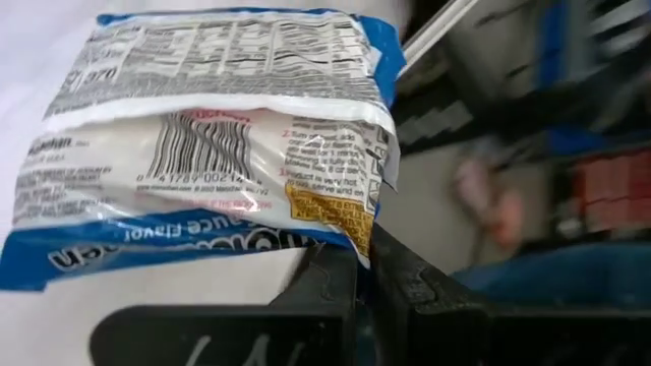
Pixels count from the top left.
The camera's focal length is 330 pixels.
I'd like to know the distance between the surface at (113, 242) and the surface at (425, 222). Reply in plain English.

roughly 165.1 cm

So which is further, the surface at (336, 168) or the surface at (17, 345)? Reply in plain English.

The surface at (17, 345) is more distant.

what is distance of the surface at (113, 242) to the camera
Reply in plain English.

The depth is 8.3 cm.

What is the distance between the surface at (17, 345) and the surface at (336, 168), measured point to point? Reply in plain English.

I get 18.3 cm.

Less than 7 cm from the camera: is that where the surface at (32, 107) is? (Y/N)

N

